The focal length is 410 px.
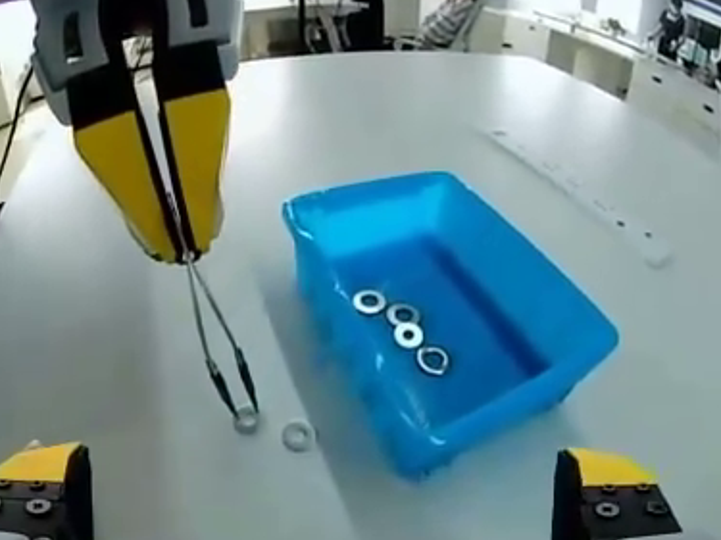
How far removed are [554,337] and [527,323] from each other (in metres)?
0.022

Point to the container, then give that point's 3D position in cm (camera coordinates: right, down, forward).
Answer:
(498, 323), at (8.5, 3.2, 23.6)

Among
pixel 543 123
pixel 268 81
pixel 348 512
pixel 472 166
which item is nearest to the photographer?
pixel 348 512

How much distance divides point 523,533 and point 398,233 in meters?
0.205

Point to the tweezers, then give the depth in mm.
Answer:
(243, 371), 200 mm

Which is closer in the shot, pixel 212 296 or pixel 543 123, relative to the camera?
pixel 212 296

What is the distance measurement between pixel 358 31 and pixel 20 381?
100.28 inches

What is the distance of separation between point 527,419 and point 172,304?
8.68 inches

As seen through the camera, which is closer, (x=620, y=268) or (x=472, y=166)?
(x=620, y=268)

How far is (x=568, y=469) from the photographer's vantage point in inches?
3.70

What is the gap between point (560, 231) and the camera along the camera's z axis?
0.324 meters

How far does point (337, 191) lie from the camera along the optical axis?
0.248m

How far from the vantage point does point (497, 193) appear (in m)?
0.363

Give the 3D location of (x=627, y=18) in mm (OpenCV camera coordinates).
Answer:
(3510, -3191, 3616)

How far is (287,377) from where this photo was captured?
0.205 meters

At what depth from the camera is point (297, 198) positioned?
0.237m

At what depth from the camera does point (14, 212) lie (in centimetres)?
31.1

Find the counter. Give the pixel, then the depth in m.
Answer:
(39, 323), 0.212 m

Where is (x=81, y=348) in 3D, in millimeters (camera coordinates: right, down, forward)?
(-169, 49, 203)

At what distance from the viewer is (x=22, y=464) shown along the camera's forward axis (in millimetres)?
72
